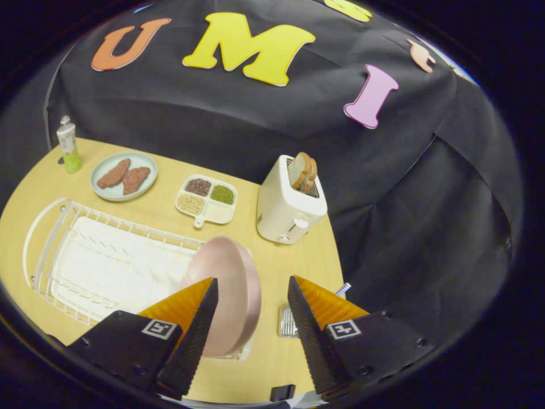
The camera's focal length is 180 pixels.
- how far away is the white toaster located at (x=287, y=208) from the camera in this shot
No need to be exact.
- 40 centimeters from the camera.
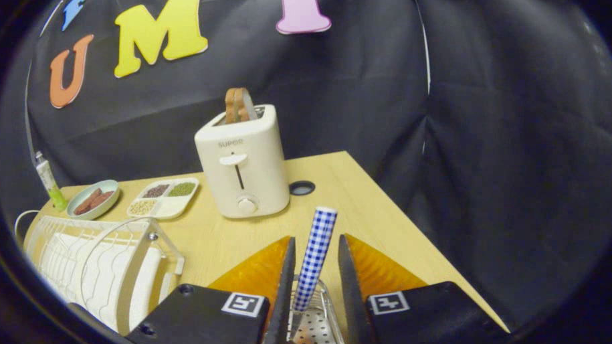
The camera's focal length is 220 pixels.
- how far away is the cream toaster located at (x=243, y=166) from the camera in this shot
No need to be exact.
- 28 centimeters from the camera.
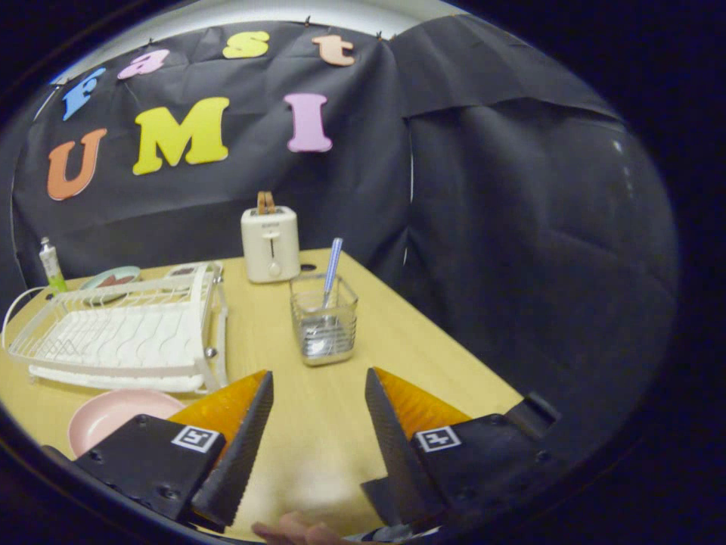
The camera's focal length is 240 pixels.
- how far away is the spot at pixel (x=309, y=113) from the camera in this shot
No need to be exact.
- 68 centimeters from the camera.
